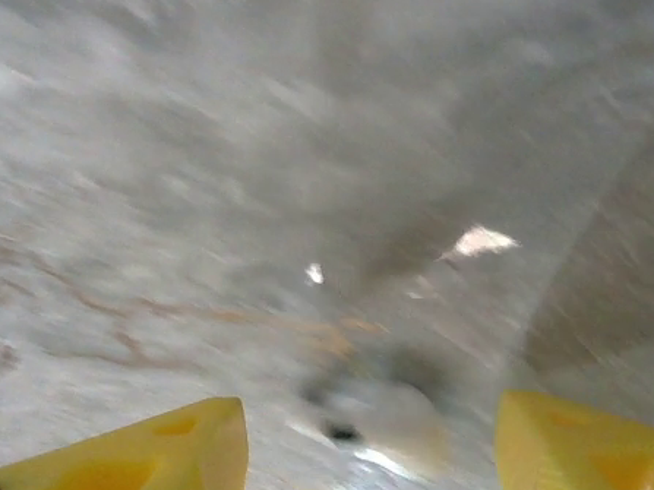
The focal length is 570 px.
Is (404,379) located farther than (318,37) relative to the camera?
Yes

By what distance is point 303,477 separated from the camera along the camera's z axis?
0.134 m

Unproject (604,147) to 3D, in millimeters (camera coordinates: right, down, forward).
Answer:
(35, -12, 69)

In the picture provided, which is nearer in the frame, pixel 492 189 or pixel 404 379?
pixel 492 189

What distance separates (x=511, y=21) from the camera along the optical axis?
0.213 feet

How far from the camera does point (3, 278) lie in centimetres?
13.7

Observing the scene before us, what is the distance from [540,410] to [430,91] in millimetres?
48

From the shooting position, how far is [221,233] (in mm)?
102

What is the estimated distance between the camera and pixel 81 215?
114 mm

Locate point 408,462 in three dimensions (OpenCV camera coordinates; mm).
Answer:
(15, 40, 108)

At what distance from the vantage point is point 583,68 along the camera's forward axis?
65 mm

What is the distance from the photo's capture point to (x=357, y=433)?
0.113 meters

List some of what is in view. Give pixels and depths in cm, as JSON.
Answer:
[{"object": "pale blob", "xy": [391, 421], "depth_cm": 10.7}]

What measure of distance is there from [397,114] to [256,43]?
0.022 m

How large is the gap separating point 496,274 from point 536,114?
0.026 metres

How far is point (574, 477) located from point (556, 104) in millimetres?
44

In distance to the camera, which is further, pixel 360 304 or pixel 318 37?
pixel 360 304

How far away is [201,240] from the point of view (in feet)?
0.344
